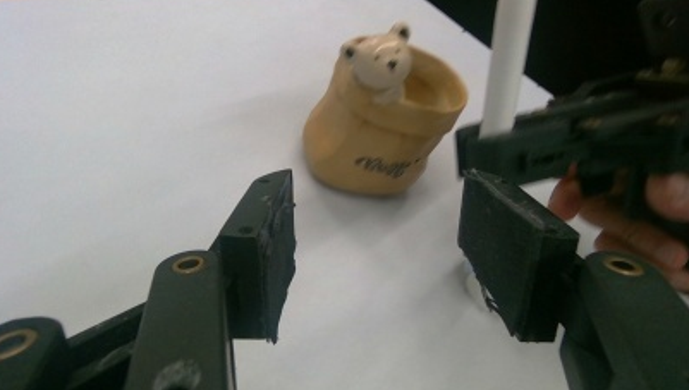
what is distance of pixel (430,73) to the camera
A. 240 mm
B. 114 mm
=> A
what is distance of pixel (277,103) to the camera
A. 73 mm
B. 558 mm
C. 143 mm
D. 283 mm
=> D
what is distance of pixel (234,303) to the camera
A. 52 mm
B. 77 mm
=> B
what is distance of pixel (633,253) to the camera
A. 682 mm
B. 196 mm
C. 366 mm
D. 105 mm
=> B
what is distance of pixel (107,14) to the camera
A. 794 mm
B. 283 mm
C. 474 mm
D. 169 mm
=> B
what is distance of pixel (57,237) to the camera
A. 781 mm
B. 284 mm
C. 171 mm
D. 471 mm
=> C
